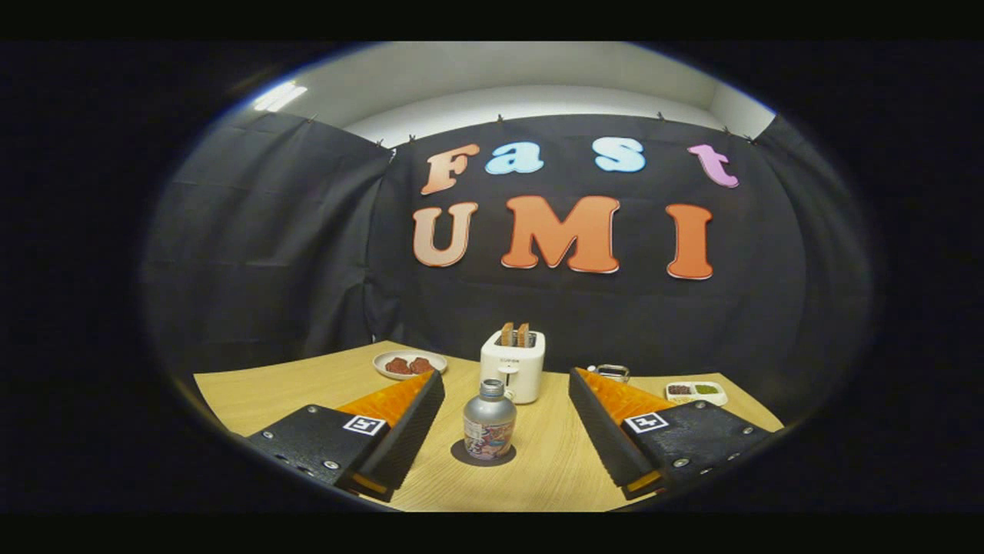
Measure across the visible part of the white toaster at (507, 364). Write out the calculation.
Real size ≈ 13.5 cm
Endpoints: (480, 360), (542, 369)
Apparent size = √((542 − 480)² + (369 − 360)²) = 63 px
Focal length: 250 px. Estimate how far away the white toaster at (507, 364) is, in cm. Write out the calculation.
Depth = focal length × real size ÷ apparent size = 250 × 13.5 ÷ 63 = 53.6 cm
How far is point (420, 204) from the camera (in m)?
1.01
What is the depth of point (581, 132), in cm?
74.3
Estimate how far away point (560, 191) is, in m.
0.79
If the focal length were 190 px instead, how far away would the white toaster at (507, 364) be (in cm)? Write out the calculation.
Depth = focal length × real size ÷ apparent size = 190 × 13.5 ÷ 63 = 40.7 cm
